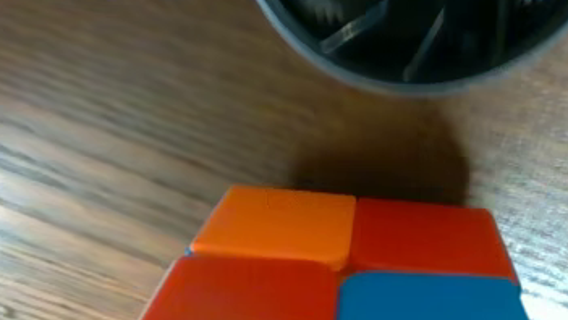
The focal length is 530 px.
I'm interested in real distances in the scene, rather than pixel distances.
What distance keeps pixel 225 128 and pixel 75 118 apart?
33 mm

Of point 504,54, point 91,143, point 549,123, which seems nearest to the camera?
point 504,54

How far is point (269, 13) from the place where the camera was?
0.248ft

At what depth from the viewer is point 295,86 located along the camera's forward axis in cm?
10.1

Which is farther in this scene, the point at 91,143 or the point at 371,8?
the point at 91,143

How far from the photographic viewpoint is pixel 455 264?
8.0 centimetres

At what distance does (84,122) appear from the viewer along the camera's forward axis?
4.46 inches

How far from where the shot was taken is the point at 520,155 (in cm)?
9.7

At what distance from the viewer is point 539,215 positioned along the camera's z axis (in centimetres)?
10.0

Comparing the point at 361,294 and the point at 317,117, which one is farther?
the point at 317,117

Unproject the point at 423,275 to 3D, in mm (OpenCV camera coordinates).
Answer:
(21, 18, 78)

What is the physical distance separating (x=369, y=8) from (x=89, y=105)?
0.067m

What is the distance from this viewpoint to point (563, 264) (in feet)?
0.336

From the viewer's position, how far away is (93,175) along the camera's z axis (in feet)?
0.385

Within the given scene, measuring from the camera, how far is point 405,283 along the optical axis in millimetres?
77

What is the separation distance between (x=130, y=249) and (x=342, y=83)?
0.063 meters

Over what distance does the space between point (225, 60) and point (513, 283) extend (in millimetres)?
65

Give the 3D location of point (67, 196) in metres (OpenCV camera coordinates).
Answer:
(-0.049, 0.008, 0.121)

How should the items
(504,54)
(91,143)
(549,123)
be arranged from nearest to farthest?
(504,54) < (549,123) < (91,143)

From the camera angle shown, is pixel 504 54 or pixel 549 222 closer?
pixel 504 54

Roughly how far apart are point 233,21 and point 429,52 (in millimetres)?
42

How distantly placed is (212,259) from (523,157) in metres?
0.060

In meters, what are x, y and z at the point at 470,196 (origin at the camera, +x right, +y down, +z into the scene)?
(0.037, 0.007, 0.102)
